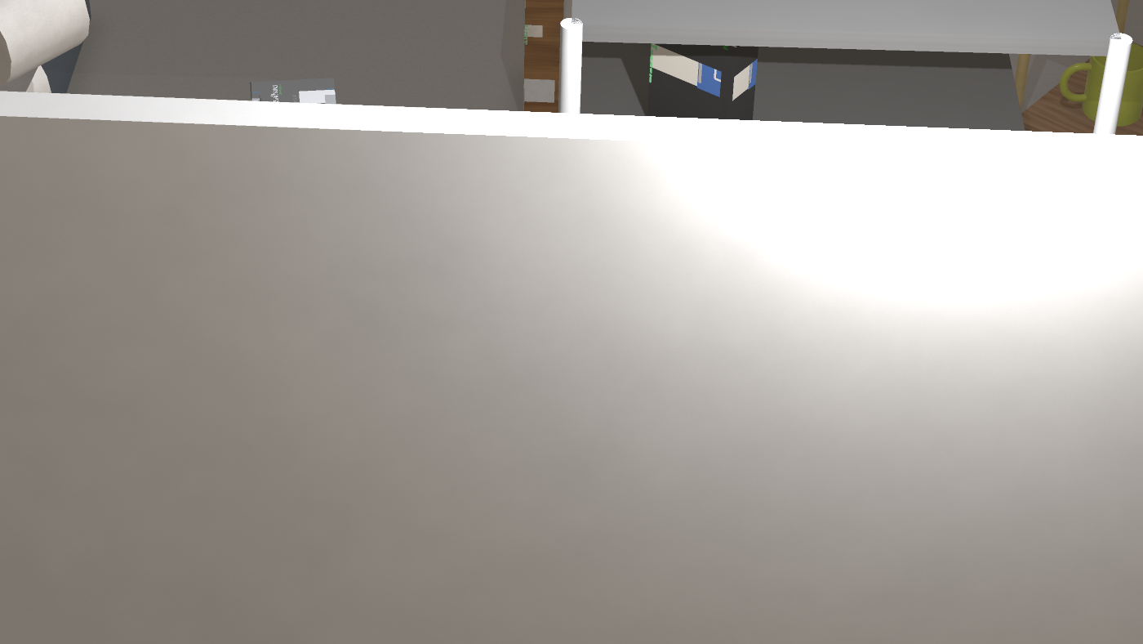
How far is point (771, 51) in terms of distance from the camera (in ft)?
6.158

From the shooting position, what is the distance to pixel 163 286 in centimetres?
125.3

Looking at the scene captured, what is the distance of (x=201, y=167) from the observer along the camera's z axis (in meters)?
1.209

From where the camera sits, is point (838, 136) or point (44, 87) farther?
point (44, 87)

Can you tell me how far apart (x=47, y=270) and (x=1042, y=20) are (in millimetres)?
597

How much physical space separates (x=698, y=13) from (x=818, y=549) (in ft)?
1.112

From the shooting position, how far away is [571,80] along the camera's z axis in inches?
59.60

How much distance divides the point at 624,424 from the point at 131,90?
2236 millimetres

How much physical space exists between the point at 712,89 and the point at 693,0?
23.6 centimetres

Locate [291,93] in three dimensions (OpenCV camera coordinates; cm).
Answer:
(-17.9, -14.6, 169.5)

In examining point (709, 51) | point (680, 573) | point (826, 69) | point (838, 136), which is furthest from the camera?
point (826, 69)

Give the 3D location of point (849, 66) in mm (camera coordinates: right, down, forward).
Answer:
(196, -180, 1864)

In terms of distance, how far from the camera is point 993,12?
1.517 m

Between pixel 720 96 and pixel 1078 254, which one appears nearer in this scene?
pixel 1078 254

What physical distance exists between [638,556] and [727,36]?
323 mm

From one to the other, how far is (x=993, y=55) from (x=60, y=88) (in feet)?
5.815

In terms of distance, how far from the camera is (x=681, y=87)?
5.804ft

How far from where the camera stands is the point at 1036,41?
150.0 cm

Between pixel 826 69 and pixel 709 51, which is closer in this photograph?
pixel 709 51

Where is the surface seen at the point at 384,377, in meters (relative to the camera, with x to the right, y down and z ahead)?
(-0.090, 0.027, 1.283)

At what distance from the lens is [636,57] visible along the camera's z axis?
6.123ft

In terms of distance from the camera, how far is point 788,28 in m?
1.499

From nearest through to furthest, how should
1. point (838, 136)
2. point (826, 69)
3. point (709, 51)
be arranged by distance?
point (838, 136)
point (709, 51)
point (826, 69)
